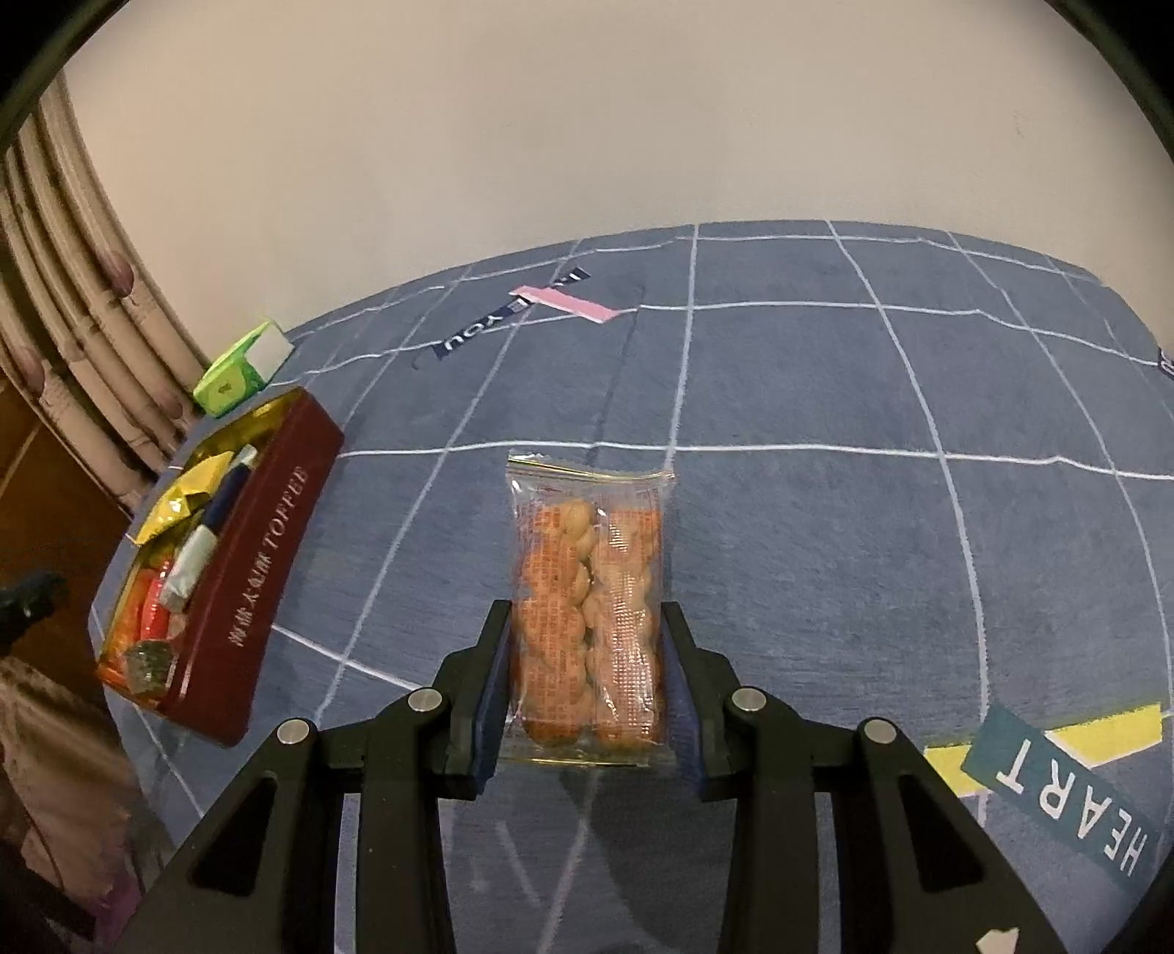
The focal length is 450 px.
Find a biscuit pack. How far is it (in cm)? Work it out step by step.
Location: (591, 609)
Endpoints: (514, 607), (660, 610)
Size in pixels = √((660 − 514)² + (610 − 607)²) = 146 px
Real size ≈ 3.7 cm
Distance from the camera = focal length × real size / size in pixels = 450 × 3.7 / 146 = 11.4 cm
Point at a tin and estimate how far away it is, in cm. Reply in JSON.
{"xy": [265, 573], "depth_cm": 20.4}
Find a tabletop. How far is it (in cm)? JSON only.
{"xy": [807, 410], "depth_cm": 18.6}
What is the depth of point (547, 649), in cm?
10.6
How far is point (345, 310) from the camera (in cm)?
52.6
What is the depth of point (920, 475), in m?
0.147
